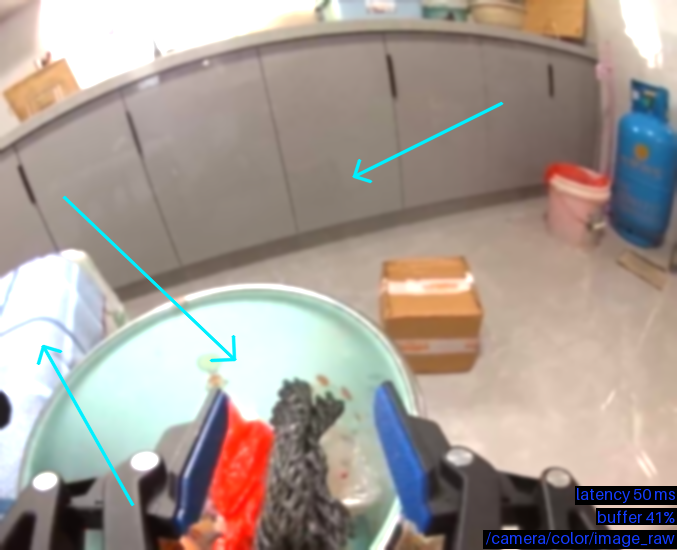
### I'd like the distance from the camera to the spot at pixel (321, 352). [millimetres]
Its depth is about 225 mm.

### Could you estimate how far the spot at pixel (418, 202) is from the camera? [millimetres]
Around 1296 mm.

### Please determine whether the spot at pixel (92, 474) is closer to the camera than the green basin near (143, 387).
yes

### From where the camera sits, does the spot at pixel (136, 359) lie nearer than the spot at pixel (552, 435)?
yes

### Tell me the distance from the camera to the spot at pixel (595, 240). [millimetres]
Looks like 1062 mm.

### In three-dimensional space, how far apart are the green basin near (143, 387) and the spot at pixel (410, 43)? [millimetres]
My estimate is 1212 mm.

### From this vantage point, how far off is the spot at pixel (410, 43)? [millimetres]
The depth is 978 mm.

